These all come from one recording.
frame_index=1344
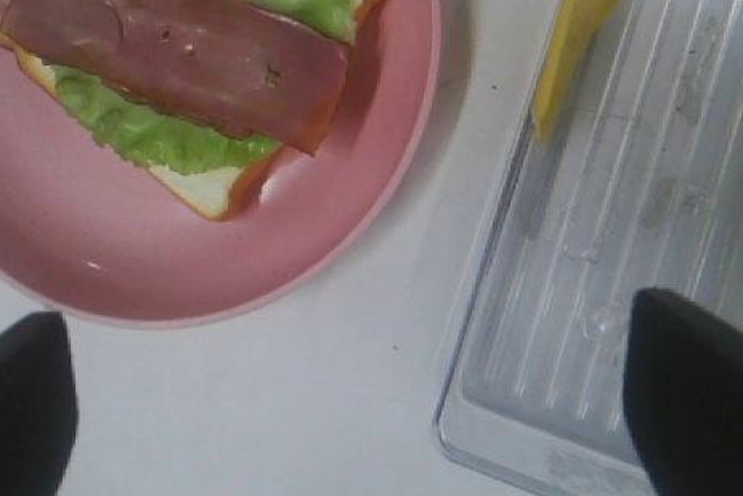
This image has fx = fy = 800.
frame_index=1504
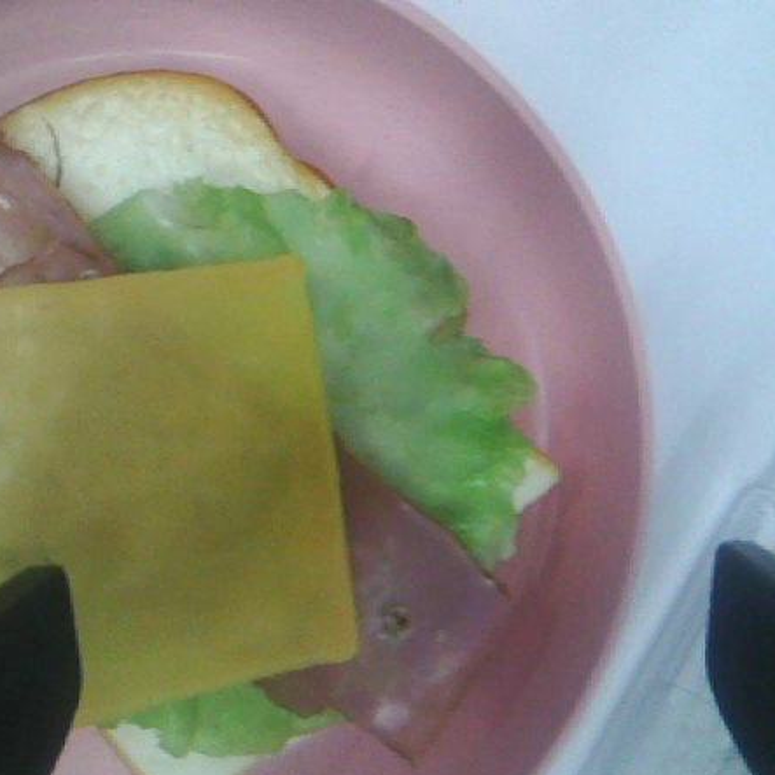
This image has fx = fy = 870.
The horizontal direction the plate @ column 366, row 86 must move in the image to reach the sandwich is left.
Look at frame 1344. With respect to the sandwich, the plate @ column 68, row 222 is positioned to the left in the frame.
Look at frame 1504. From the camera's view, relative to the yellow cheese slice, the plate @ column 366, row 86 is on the right.
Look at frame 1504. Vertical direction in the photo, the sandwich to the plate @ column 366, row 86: up.
